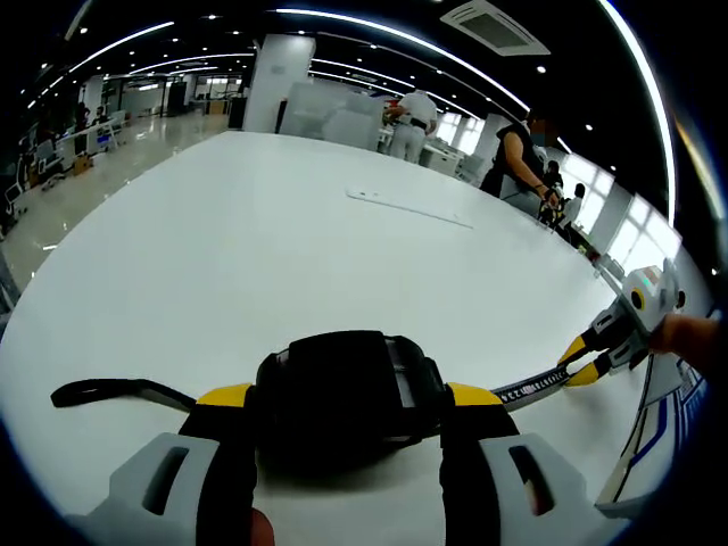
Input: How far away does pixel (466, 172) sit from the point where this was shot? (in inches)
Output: Somewhere near 147.2 inches.
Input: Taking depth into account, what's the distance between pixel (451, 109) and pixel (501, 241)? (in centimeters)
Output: About 658.3 centimeters, straight-line.
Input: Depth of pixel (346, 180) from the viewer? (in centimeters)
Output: Pixel (346, 180) sits about 49.9 centimeters away.
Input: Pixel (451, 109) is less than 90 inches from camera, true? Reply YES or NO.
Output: NO
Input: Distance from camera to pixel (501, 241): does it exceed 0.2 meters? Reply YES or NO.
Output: YES
